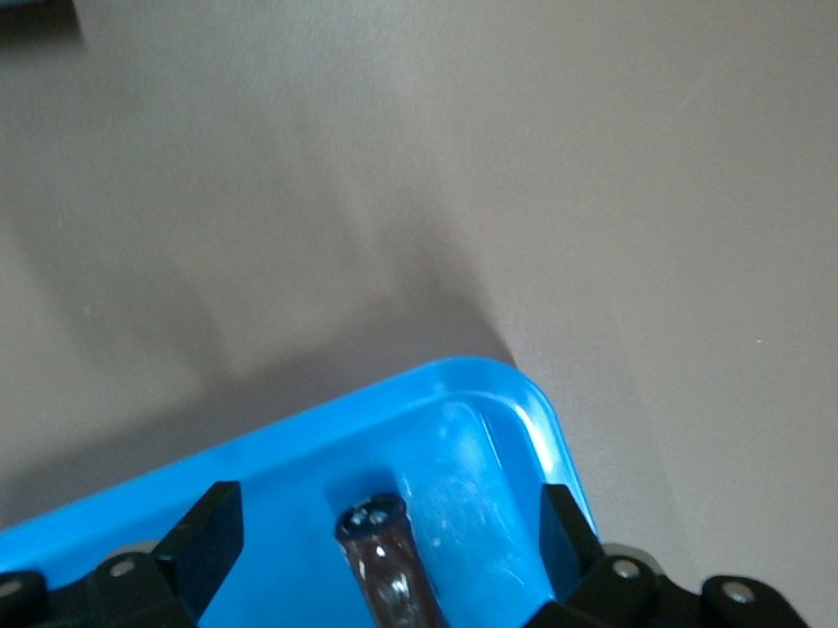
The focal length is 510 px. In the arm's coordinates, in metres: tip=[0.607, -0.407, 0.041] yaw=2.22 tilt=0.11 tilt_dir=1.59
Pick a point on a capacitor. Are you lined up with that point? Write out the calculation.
Capacitor: at (384, 556)
Where the gripper would land: (388, 453)
Gap right in the image ~ -0.003 m
Gap up in the image ~ -0.029 m
Image right, in the arm's axes = (cos(yaw), sin(yaw)) = (cos(2.22), sin(2.22)) = (-0.605, 0.797)
Image up, in the arm's axes = (-sin(yaw), cos(yaw)) = (-0.797, -0.605)
Move = gap right * image right + gap up * image up = -0.003 * (-0.605, 0.797) + (-0.029) * (-0.797, -0.605) = (0.025, 0.015) m
Goal = tip + move = (0.607, -0.407) + (0.025, 0.015) = (0.632, -0.392) m
Distance to move = sqrt(0.025**2 + 0.015**2) = 0.029 m
Lined up (within 0.02 m)? 0.029 >= 0.02, so no
